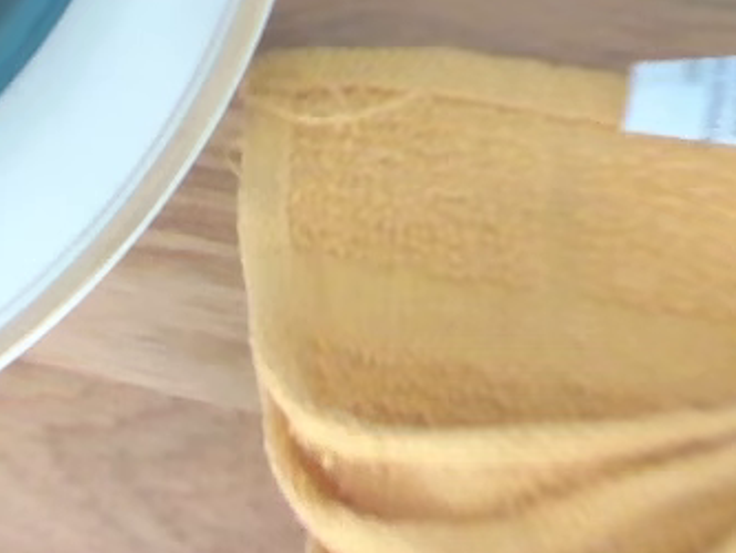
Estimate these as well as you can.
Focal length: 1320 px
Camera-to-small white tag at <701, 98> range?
24.1 centimetres

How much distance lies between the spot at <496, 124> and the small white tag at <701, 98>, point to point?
3.8 centimetres

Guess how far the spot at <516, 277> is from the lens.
23.6 centimetres

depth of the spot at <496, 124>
23.6 centimetres

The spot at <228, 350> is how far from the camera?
23.1 centimetres

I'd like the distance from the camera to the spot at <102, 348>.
22.7 centimetres

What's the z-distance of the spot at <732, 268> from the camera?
24.1 centimetres

